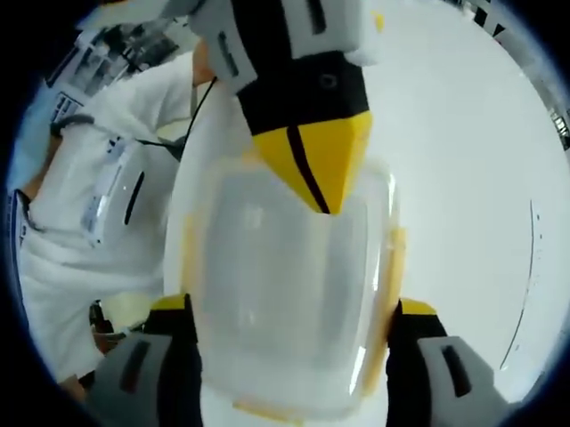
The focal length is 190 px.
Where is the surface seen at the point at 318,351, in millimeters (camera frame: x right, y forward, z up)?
(25, 162, -146)

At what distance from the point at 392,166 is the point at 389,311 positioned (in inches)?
5.87

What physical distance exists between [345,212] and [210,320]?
0.681 feet

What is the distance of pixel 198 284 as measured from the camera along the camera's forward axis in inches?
8.01

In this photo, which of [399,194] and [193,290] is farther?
[193,290]

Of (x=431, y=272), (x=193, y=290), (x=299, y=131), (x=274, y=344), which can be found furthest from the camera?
(x=193, y=290)

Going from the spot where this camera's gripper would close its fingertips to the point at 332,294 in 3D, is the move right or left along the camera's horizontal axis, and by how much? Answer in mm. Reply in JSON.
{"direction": "right", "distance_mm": 26}

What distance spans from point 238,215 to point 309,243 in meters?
0.086

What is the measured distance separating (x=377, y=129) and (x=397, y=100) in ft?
0.222

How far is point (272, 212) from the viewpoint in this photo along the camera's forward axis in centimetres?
19.7

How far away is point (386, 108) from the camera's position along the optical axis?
188 millimetres

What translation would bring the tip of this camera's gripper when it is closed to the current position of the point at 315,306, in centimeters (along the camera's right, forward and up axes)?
(1.0, 4.4, -3.5)

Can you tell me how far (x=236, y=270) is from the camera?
19.5cm

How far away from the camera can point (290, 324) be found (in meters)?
0.173

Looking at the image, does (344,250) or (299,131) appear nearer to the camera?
(299,131)

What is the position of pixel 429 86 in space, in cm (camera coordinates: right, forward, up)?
(20.8, 17.8, 20.0)

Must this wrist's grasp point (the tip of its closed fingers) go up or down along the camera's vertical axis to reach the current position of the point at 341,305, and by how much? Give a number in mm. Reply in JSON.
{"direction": "down", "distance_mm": 33}

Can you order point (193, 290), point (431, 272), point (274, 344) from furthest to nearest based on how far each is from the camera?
point (193, 290) > point (274, 344) > point (431, 272)

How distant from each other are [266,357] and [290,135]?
0.734 feet

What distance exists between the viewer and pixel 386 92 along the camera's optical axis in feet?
0.626

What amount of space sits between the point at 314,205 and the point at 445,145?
0.690 feet

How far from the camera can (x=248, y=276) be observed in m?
0.191

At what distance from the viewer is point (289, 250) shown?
186 millimetres

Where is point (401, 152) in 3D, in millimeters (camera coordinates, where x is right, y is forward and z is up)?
(119, 176, 71)

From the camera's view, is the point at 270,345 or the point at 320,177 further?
the point at 270,345

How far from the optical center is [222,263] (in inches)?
7.88

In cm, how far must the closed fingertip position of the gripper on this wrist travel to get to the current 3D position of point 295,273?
5.5
